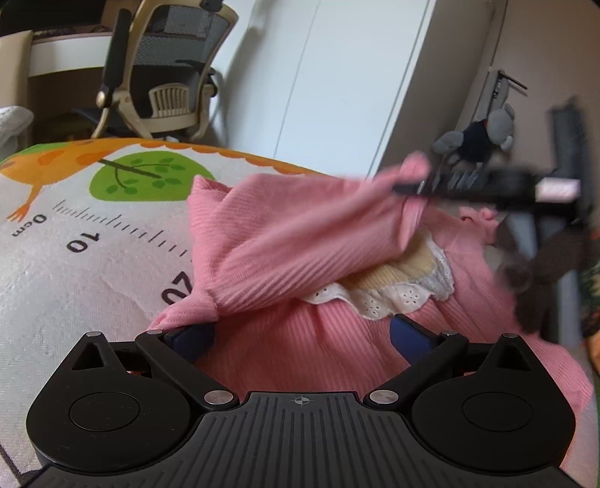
<question>Which is at less depth: the spot at (453, 256) or the spot at (68, 325)? Reply in plain English.</question>
<answer>The spot at (68, 325) is closer.</answer>
<question>The spot at (428, 70) nearer to the lens than the office chair?</question>
<answer>yes</answer>
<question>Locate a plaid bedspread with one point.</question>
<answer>I can't find the plaid bedspread in this picture.</answer>
<question>distance from camera to the white wardrobe at (337, 75)? Reply in plain English.</question>
<answer>Roughly 709mm.</answer>
